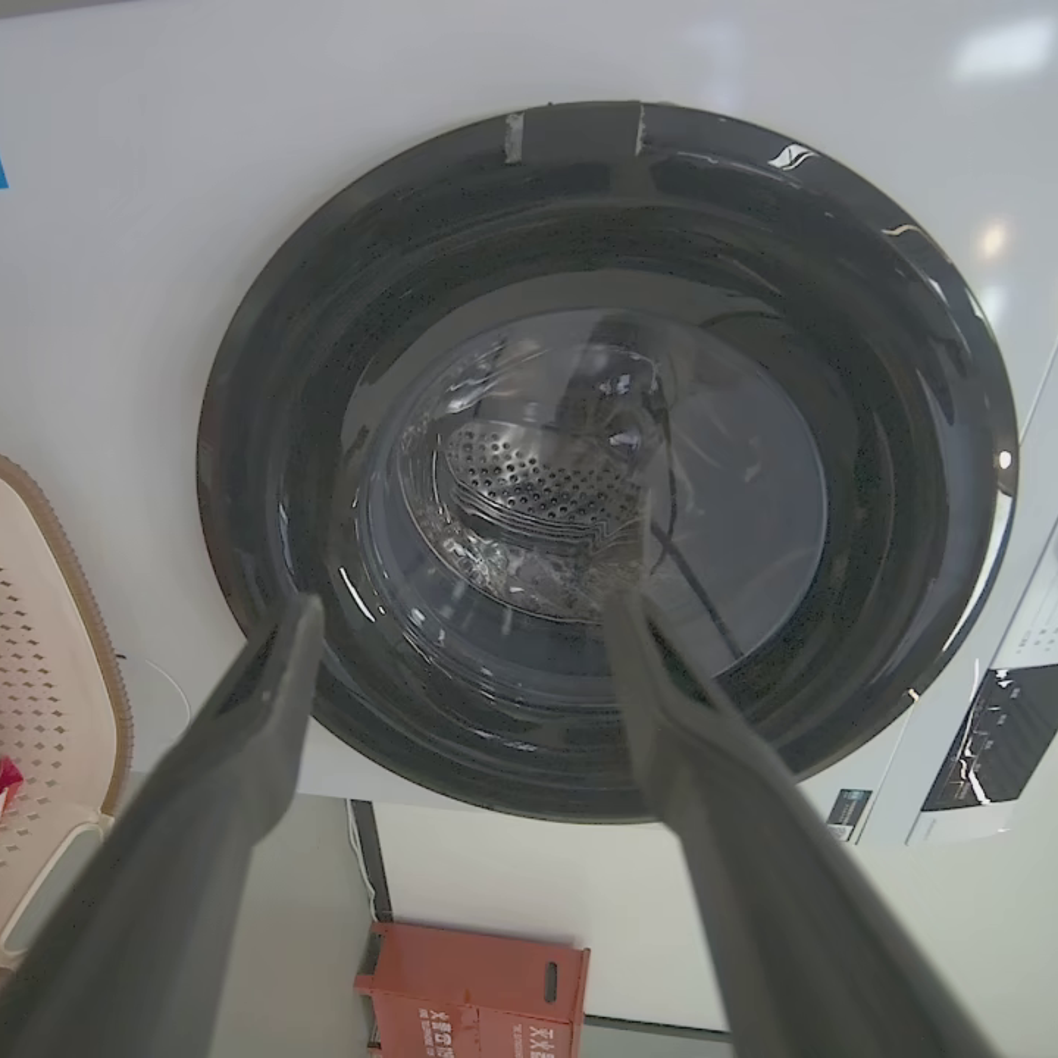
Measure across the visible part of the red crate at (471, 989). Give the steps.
Actual size ≈ 46.7 cm
Endpoints: (356, 989), (584, 989)
Apparent size = 584 - 356 = 228 px
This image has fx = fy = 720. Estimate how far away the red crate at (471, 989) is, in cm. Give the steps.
Distance = focal length * actual size / apparent size = 720 * 46.7 / 228 = 147.5 cm
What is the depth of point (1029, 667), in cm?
49.9
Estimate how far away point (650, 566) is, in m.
0.530
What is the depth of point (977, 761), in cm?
55.3
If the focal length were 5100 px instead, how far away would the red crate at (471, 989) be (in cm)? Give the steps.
Distance = focal length * actual size / apparent size = 5100 * 46.7 / 228 = 1044.6 cm
